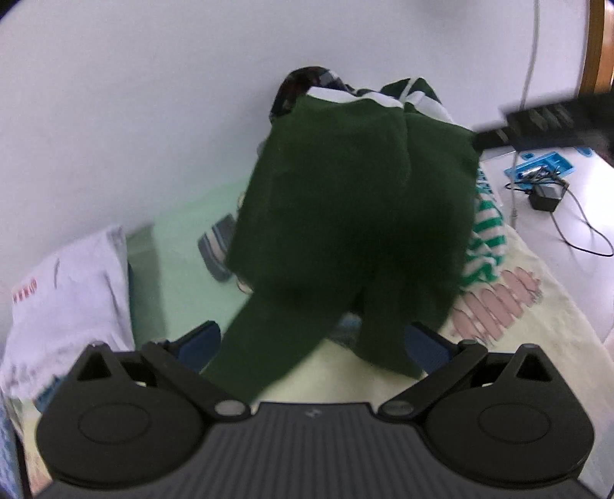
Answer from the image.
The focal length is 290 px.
1. Can you see the bed? Return a boolean.
true
